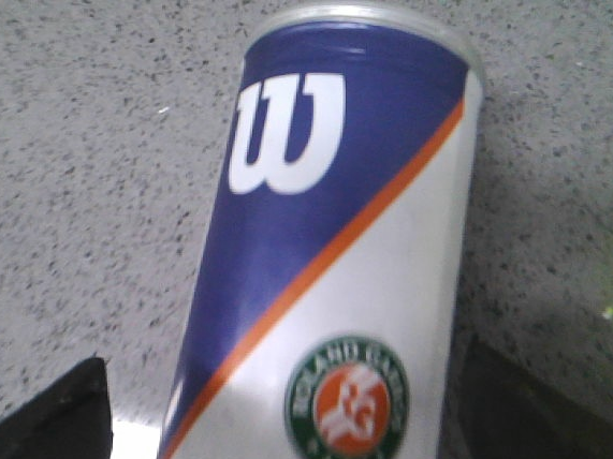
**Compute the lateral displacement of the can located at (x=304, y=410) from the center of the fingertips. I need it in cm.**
right: 0.3

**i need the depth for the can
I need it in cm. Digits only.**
11.2

